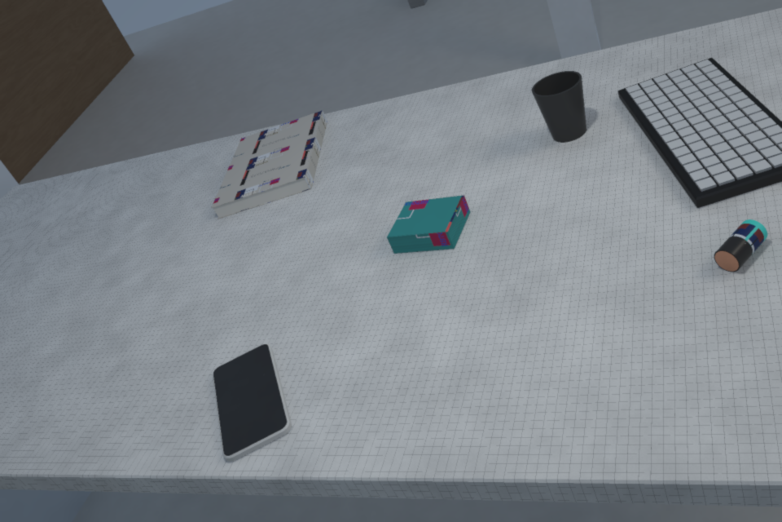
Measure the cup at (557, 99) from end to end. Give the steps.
True span ≈ 9.5 cm
Opposite edges: (555, 72), (562, 142)
Apparent span = sqrt((562 - 555)^2 + (142 - 72)^2) = 70 px
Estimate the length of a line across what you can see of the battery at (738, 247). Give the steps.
True span ≈ 5.7 cm
Opposite edges: (720, 267), (761, 223)
Apparent span = sqrt((761 - 720)^2 + (267 - 223)^2) = 60 px
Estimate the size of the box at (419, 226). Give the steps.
True span ≈ 9.4 cm
Opposite edges: (391, 229), (466, 221)
Apparent span = sqrt((466 - 391)^2 + (229 - 221)^2) = 75 px
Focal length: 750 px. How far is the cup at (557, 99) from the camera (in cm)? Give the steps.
Distance = focal length * true span / apparent span = 750 * 9.5 / 70 = 101.8 cm
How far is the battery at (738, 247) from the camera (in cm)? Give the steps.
Distance = focal length * true span / apparent span = 750 * 5.7 / 60 = 71.2 cm
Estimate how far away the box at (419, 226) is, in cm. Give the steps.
Distance = focal length * true span / apparent span = 750 * 9.4 / 75 = 94.0 cm
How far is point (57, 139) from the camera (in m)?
4.576
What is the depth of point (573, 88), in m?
0.955
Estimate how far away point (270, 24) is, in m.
4.907
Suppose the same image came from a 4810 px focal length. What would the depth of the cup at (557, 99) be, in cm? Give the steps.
Distance = focal length * true span / apparent span = 4810 * 9.5 / 70 = 652.8 cm
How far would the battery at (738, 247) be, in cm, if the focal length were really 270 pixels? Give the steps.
Distance = focal length * true span / apparent span = 270 * 5.7 / 60 = 25.6 cm
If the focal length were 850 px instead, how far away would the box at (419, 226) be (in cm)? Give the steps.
Distance = focal length * true span / apparent span = 850 * 9.4 / 75 = 106.5 cm
